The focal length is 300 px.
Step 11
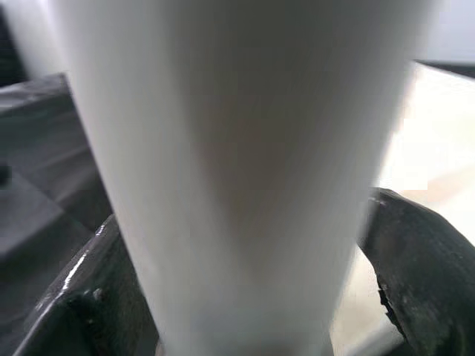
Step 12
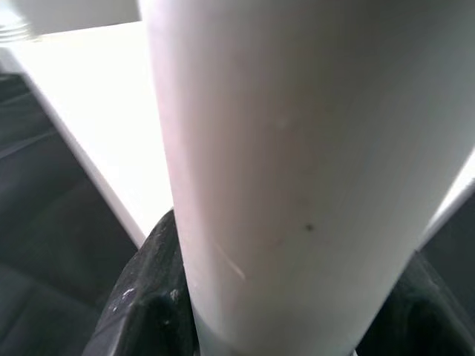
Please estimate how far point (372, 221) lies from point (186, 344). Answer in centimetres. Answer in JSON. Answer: {"estimate_cm": 4.5}
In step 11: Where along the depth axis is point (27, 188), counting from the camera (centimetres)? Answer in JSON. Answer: {"estimate_cm": 29.8}
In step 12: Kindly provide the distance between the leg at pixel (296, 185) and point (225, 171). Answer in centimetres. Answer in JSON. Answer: {"estimate_cm": 1.2}
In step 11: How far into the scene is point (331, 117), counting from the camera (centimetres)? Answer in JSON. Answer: {"estimate_cm": 4.6}
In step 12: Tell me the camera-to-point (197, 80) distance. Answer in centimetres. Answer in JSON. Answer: {"estimate_cm": 4.7}
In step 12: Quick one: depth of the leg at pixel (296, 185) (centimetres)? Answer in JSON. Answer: {"estimate_cm": 5.0}
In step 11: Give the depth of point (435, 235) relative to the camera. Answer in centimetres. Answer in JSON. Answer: {"estimate_cm": 6.4}
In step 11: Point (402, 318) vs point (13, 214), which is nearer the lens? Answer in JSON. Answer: {"estimate": "point (402, 318)"}
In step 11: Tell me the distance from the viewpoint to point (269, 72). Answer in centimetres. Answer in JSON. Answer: {"estimate_cm": 4.1}
